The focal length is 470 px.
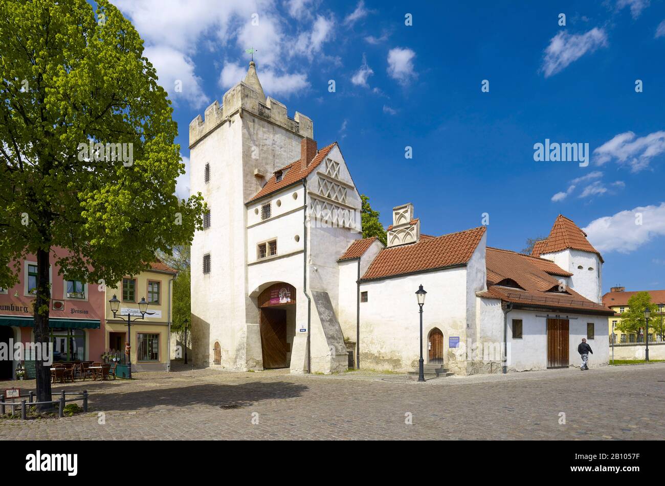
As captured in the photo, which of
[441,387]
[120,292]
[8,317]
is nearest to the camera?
[441,387]

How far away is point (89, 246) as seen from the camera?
1325 centimetres

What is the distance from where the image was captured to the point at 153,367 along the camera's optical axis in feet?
97.9

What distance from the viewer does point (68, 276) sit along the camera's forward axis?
13.1 metres

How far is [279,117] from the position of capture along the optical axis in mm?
31281

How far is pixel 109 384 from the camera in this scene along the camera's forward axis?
66.2 ft

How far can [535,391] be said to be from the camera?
1436 centimetres

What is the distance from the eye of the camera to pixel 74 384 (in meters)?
20.7

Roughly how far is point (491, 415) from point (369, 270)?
51.1ft

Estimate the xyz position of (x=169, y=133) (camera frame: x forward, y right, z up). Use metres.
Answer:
(13.20, -4.57, 3.07)

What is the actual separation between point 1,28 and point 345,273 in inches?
737

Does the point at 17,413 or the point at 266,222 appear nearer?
the point at 17,413

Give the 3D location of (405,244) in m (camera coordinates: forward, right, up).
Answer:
(25.92, 4.00, -0.06)

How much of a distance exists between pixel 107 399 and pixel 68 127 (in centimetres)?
844

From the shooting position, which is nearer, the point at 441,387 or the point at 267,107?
the point at 441,387

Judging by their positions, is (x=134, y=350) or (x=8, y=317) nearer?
(x=8, y=317)

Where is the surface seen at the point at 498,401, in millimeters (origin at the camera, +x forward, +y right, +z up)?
(12406, 4359, -4164)

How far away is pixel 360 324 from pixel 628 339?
6945cm

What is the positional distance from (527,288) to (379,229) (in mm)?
14438

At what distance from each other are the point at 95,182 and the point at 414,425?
31.3ft

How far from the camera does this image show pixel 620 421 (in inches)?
364

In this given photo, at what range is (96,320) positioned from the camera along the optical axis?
2681 centimetres

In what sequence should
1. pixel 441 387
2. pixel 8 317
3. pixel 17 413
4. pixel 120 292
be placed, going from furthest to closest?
pixel 120 292
pixel 8 317
pixel 441 387
pixel 17 413
